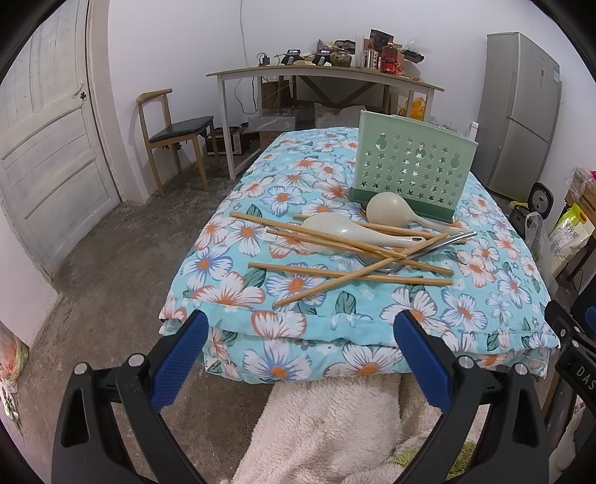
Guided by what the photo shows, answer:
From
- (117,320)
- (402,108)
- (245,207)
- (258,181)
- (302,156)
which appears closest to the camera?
(245,207)

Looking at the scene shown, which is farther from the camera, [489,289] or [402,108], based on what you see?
[402,108]

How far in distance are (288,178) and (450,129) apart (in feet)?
7.472

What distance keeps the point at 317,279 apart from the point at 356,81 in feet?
6.739

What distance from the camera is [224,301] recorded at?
23.1 centimetres

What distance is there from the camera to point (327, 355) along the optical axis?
20.0 cm

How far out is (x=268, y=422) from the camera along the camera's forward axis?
218 millimetres

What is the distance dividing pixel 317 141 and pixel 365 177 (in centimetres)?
27.4

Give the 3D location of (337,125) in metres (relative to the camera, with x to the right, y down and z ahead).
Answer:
(0.268, -0.864, 1.398)

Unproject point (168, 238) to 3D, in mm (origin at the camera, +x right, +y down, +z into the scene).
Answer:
(-674, -60, 1055)

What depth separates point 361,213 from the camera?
1.093 feet

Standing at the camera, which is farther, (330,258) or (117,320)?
(117,320)

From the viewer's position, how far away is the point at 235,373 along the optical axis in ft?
0.726

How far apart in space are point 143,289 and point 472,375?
1.077 meters

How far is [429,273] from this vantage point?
0.823 feet

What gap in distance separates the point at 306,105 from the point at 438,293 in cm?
217.8

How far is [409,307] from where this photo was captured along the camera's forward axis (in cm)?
21.8

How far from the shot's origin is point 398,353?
7.53 inches

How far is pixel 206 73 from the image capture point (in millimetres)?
1419

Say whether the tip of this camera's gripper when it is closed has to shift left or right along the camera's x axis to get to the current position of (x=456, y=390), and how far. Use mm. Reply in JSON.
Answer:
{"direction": "right", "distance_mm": 51}

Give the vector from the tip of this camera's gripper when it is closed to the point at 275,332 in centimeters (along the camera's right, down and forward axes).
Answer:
(-2.1, 4.4, 7.8)

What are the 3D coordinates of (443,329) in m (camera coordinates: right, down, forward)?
(0.151, 0.083, 0.195)

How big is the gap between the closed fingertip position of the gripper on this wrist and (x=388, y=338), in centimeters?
11.9

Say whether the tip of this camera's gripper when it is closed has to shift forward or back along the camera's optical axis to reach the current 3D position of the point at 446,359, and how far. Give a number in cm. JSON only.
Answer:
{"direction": "back", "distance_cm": 6.7}

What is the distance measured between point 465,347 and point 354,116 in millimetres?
1634

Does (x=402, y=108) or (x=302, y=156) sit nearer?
(x=302, y=156)

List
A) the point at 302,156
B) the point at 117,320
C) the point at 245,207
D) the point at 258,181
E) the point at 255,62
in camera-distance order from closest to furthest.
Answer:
1. the point at 245,207
2. the point at 258,181
3. the point at 302,156
4. the point at 117,320
5. the point at 255,62
